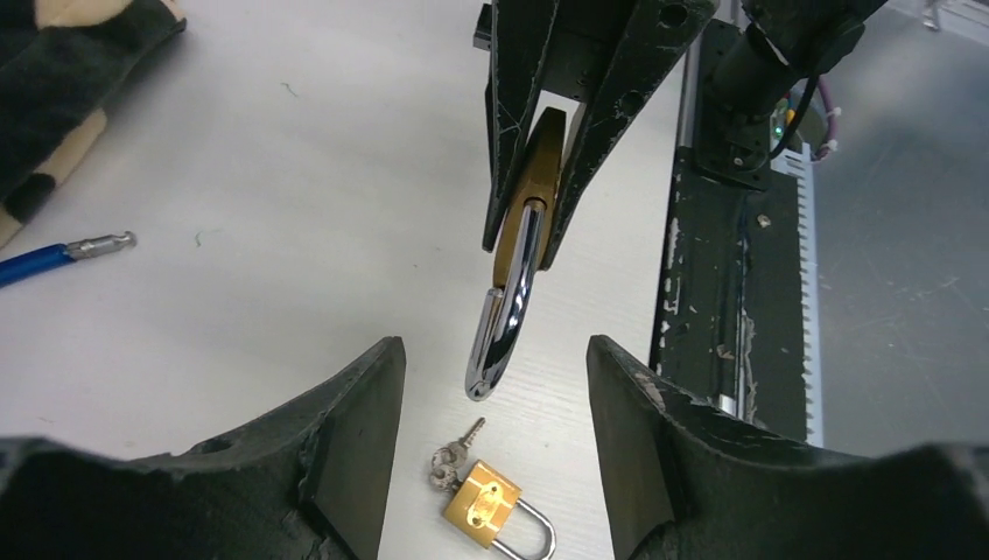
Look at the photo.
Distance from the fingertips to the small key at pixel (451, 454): 17 centimetres.
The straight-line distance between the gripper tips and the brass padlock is 17 centimetres.
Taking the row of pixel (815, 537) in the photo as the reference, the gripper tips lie above it.
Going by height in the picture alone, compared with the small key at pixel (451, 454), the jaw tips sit higher.
